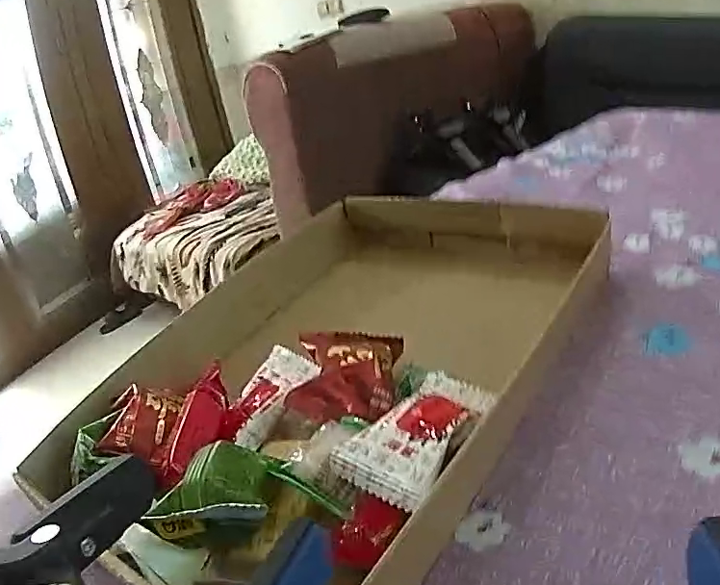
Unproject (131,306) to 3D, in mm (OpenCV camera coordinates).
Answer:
(-1141, 39, 2781)

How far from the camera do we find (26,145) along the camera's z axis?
2.60 m

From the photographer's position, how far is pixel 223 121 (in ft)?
11.01

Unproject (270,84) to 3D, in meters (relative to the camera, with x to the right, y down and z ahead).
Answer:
(-0.228, -0.487, 1.332)

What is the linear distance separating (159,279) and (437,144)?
4.497ft

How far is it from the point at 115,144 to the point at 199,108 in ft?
1.82

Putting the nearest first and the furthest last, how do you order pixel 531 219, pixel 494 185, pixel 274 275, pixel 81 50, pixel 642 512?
pixel 642 512 → pixel 531 219 → pixel 274 275 → pixel 494 185 → pixel 81 50

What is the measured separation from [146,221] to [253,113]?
4.316 feet

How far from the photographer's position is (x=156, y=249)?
224.7 centimetres

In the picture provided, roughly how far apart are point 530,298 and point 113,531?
0.850ft

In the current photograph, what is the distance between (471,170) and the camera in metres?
1.42

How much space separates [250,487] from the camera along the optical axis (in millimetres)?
204

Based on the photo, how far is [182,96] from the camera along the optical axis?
10.353 feet

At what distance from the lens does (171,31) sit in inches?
119.08

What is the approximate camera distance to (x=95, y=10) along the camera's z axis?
8.785 feet

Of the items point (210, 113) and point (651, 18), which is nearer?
point (651, 18)

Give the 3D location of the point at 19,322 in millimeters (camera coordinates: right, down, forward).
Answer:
(-1754, 89, 2652)

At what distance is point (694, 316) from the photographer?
0.904 ft

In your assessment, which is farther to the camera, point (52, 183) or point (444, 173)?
point (52, 183)

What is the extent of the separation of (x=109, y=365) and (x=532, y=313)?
237.6 centimetres

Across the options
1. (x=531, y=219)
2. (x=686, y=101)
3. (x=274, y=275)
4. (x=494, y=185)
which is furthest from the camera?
(x=686, y=101)

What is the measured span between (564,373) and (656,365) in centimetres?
4.5

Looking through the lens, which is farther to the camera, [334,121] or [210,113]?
[210,113]
